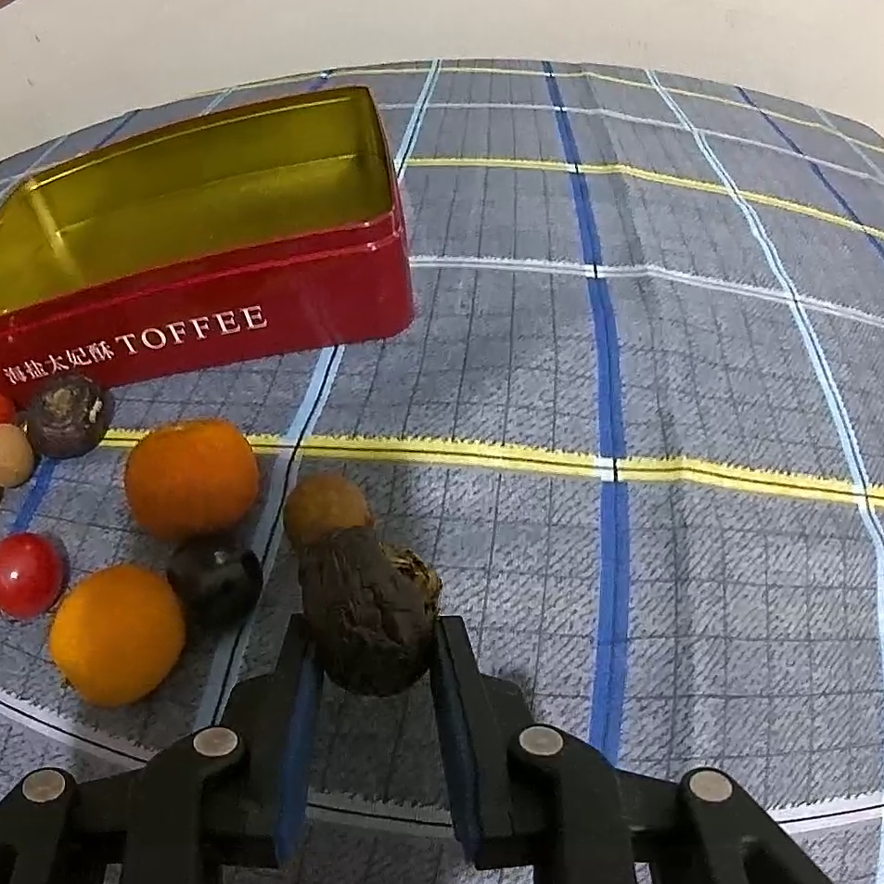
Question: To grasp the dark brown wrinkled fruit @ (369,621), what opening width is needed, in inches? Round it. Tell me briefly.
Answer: The physical width of the dark brown wrinkled fruit @ (369,621) comes out to 1 inch.

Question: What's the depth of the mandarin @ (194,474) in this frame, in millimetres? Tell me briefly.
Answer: The estimated depth of the mandarin @ (194,474) from the camera is 153 millimetres.

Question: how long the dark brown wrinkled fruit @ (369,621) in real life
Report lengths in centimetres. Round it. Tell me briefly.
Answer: The longest side of the dark brown wrinkled fruit @ (369,621) is approximately 4 centimetres.

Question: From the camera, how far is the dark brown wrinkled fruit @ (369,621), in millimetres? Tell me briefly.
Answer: Measured from the camera, the dark brown wrinkled fruit @ (369,621) is 107 millimetres away.

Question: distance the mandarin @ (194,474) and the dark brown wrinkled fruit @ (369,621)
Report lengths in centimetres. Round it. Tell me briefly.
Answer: The distance of the mandarin @ (194,474) from the dark brown wrinkled fruit @ (369,621) is about 7 centimetres.

